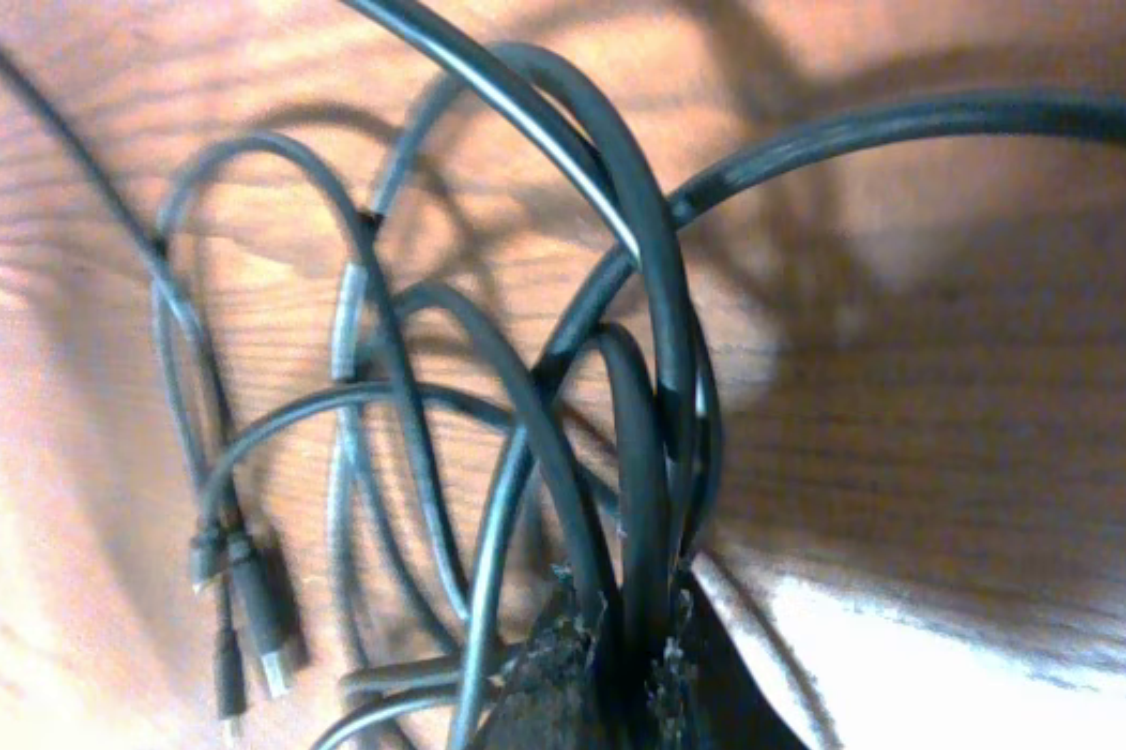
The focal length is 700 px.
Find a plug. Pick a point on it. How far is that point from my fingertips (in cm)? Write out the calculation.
Where the fingertips would meet: at (602, 637), depth ≈ 9.5 cm
Plug: at (260, 607), depth ≈ 19.9 cm
Forward = object depth − fingertip depth = 19.9 − 9.5 = 10.4 cm
Right of the fingertips ≈ -9.9 cm
Down from the fingertips ≈ 3.0 cm
Straight-line distance = √(forward² + right² + down²) = √(10.4² + (-9.9)² + 3.0²) = 14.7 cm
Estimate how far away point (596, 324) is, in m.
0.110
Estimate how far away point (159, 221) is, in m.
0.216
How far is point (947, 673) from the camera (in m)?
0.096
